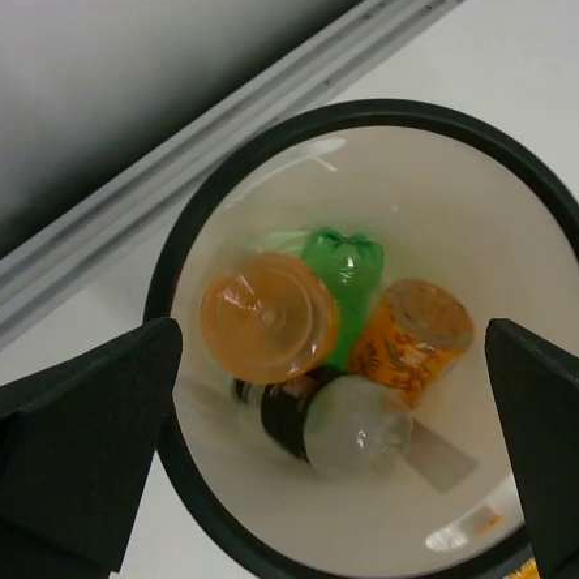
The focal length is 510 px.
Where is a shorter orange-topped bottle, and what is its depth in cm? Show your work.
Pixel: (267, 312)
Edges: (230, 267), (305, 371)
Apparent size = sqrt((305 - 230)^2 + (371 - 267)^2) = 128 px
Physical size: about 6.0 cm
Depth = focal length * physical size / apparent size = 510 * 6.0 / 128 = 23.9 cm
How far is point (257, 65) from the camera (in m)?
0.554
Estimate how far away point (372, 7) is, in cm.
52.0
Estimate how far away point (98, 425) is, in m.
0.103
